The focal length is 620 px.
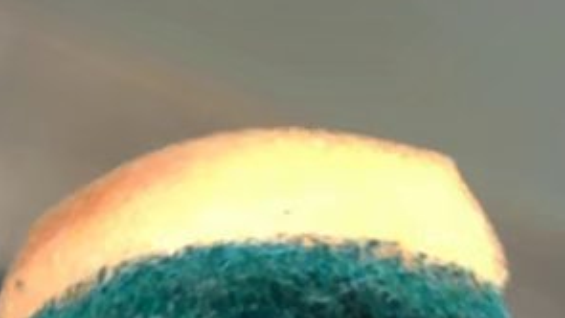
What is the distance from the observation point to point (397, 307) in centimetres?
6.5

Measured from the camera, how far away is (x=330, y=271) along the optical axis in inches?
2.39

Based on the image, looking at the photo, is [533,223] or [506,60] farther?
[533,223]

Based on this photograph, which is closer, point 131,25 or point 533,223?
point 131,25

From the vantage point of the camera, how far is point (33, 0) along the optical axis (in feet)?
1.46

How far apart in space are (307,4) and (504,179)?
0.904 ft

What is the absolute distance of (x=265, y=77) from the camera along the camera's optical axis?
1.638 feet

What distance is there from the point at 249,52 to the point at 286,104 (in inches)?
2.34

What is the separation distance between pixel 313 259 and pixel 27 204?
34.1cm

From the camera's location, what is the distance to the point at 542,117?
54.1 cm

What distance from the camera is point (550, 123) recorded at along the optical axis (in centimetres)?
54.7

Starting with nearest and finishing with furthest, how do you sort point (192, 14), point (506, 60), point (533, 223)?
1. point (192, 14)
2. point (506, 60)
3. point (533, 223)

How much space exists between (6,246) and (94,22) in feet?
0.62

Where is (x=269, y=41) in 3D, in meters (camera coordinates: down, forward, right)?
(-0.087, 0.475, -0.010)

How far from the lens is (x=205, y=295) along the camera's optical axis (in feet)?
0.20

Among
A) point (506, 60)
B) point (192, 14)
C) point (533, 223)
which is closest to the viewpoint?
point (192, 14)

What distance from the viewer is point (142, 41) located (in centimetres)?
47.2

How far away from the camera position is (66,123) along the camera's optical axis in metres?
0.42

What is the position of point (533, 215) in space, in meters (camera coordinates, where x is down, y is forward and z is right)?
(0.059, 0.639, 0.258)

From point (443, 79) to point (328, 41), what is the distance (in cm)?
10.2

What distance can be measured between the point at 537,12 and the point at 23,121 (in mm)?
367

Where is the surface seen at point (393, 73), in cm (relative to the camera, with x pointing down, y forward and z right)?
(-6.7, 50.1, 8.8)

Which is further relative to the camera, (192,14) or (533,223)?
(533,223)
